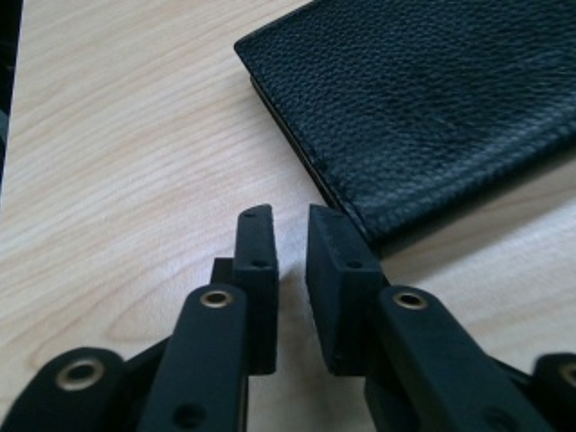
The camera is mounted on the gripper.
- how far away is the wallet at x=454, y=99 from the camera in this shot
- 11.5 cm
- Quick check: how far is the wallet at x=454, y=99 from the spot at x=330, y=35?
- 4.9 cm
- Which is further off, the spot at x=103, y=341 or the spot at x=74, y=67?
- The spot at x=74, y=67
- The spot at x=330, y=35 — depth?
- 13.7 cm
